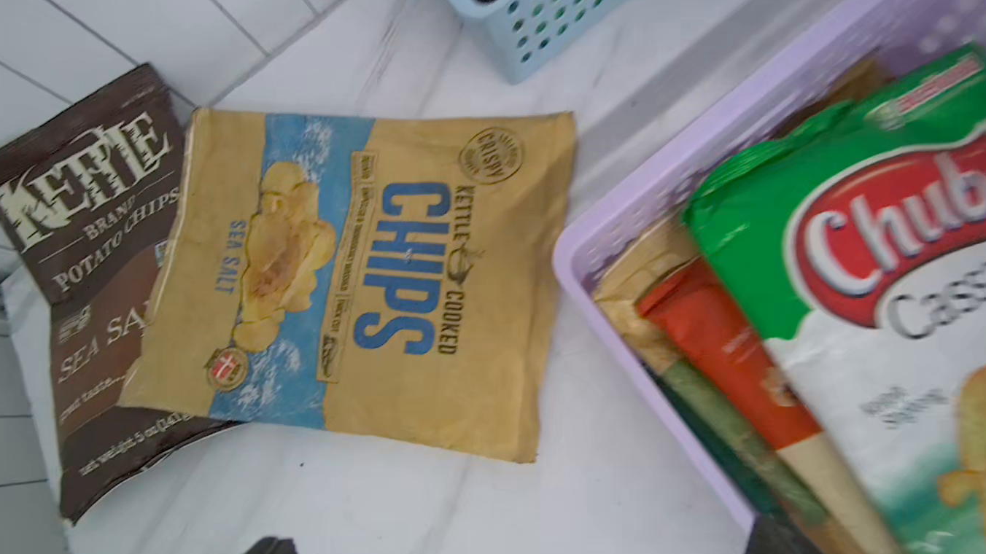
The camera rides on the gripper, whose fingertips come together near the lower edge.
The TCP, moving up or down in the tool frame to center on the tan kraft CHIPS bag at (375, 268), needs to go 5.4 centimeters down.
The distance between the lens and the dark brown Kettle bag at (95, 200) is 39.3 centimeters.
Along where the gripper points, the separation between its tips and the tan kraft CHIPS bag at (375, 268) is 22.8 centimeters.
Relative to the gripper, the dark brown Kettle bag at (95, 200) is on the left.
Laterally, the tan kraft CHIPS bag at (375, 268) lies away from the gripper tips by 7.8 centimeters to the left.
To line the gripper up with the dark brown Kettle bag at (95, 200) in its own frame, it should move 32.0 centimeters to the left and 3.9 centimeters down.
